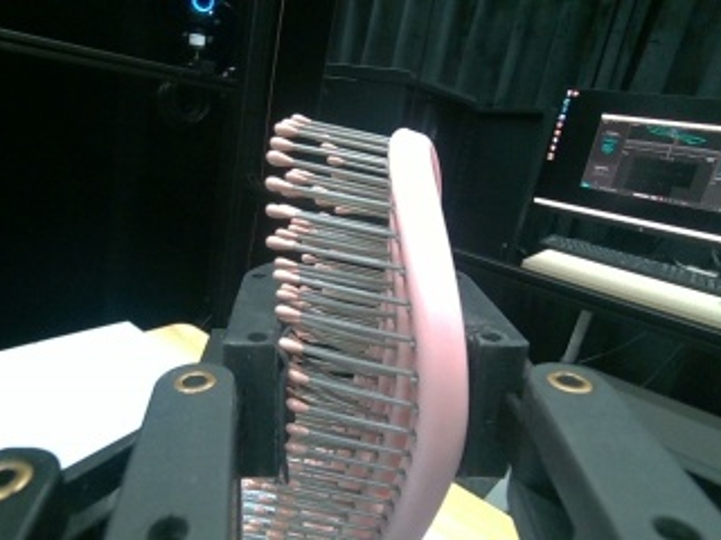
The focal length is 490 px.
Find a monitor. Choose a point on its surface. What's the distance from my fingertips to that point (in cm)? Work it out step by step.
Where the fingertips would meet: at (348, 298), depth ≈ 11.2 cm
Monitor: at (668, 163), depth ≈ 127.7 cm
Ahead = object depth − fingertip depth = 127.7 − 11.2 = 116.5 cm
Right of the fingertips ≈ 93.2 cm
Down from the fingertips ≈ -28.8 cm
Total distance = √(ahead² + right² + down²) = √(116.5² + 93.2² + (-28.8)²) = 151.9 cm
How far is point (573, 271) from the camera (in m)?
1.140
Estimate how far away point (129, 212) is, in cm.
136.5
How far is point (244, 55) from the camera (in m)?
1.376
